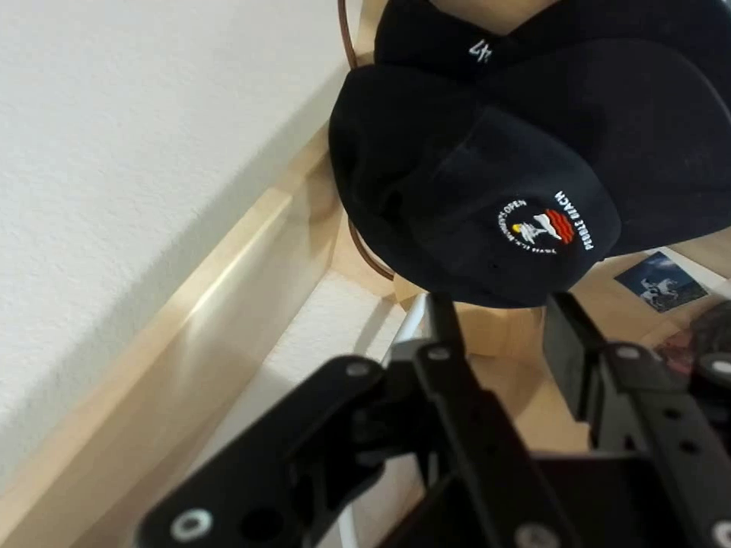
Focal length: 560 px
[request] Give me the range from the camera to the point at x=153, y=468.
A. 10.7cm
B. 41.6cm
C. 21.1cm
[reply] B. 41.6cm
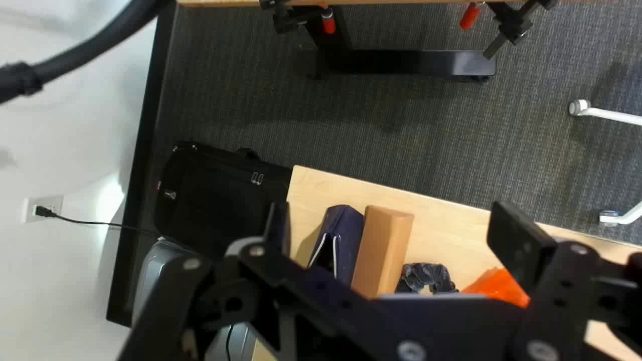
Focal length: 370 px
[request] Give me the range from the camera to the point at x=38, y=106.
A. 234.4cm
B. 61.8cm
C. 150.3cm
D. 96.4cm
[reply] D. 96.4cm
